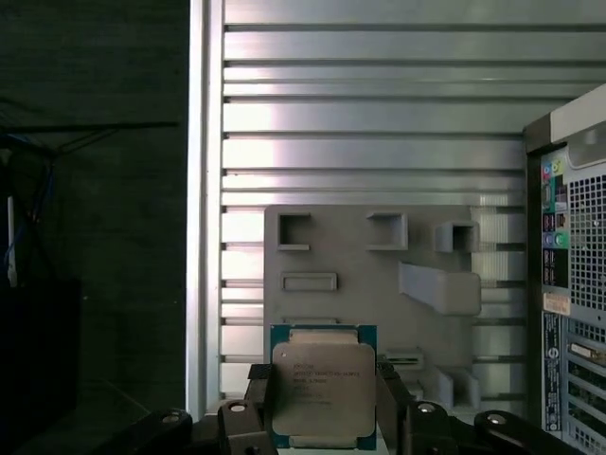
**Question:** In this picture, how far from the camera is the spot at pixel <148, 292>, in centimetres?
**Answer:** 124.4 cm

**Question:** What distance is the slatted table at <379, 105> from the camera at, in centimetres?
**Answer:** 40.6 cm

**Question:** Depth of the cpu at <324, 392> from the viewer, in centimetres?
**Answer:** 15.2 cm

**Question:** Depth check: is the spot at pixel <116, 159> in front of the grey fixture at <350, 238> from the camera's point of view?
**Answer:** nope

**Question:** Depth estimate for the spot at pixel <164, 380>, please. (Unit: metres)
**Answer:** 1.228 m

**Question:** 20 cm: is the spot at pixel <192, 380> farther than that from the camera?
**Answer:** yep

